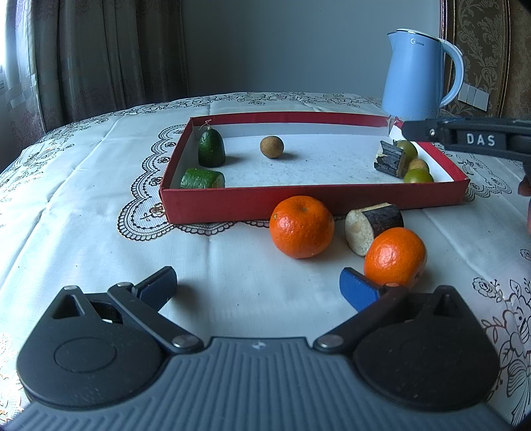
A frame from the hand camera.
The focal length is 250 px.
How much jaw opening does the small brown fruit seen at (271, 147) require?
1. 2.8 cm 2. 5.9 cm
1.
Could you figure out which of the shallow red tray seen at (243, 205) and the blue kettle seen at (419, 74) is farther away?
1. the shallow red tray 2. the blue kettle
2.
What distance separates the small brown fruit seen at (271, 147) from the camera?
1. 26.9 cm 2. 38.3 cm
1.
